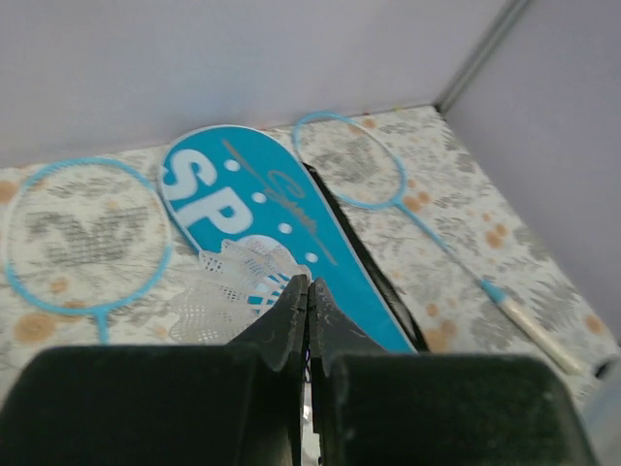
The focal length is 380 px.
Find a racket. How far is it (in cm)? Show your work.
Position in the image: (87, 248)
Edge pixels: (12, 198), (159, 278)
Size in the image = sqrt((159 - 12)^2 + (278 - 198)^2) = 167 px
Physical size ≈ 22.4 cm
Depth = focal length * physical size / size in the image = 380 * 22.4 / 167 = 51.0 cm
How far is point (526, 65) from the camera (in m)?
0.77
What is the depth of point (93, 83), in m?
0.49
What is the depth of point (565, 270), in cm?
77.9
